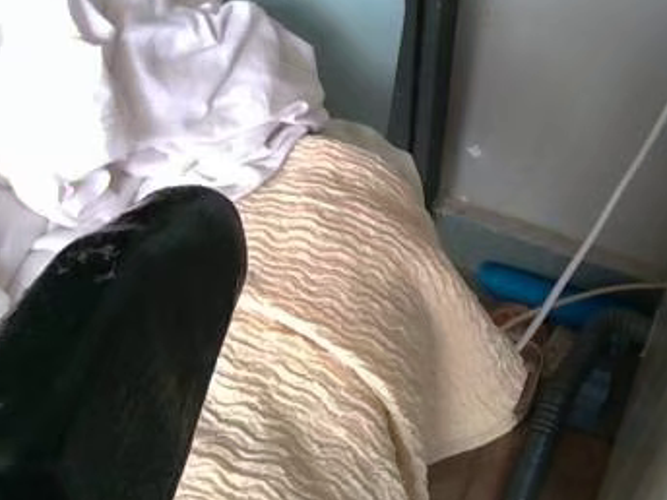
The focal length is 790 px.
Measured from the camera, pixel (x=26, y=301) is 7.4 centimeters away.
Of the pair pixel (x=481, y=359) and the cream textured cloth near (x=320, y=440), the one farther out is pixel (x=481, y=359).
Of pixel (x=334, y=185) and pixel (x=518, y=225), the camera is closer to pixel (x=334, y=185).
